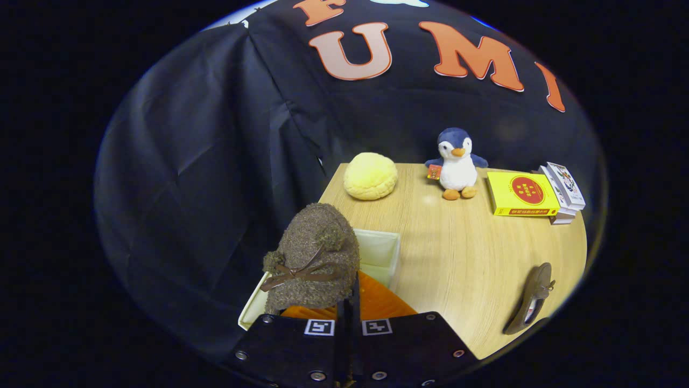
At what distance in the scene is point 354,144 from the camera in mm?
846

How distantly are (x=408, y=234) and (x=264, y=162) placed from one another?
688 millimetres

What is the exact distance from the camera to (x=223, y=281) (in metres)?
0.490

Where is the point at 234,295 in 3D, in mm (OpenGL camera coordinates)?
(-485, -455, -527)

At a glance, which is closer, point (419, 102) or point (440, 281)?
point (440, 281)

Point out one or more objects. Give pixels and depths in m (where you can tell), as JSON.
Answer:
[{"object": "open cream storage box", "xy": [377, 253]}, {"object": "wooden table", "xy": [463, 253], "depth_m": 0.354}]

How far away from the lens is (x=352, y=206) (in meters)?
0.557

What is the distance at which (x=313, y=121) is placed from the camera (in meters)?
0.791

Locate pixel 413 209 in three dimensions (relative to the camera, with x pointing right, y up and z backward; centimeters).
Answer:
(18.8, -2.9, -49.7)

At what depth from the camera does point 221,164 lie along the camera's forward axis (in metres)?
0.510

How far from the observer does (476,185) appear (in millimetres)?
497

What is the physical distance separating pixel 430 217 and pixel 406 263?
0.172 metres

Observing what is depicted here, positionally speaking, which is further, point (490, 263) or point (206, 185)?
point (206, 185)

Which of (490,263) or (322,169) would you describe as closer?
(490,263)

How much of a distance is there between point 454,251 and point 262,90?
991 millimetres

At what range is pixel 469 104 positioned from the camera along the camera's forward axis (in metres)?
0.427

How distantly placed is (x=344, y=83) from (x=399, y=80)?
9.19 inches

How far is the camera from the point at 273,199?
831 mm
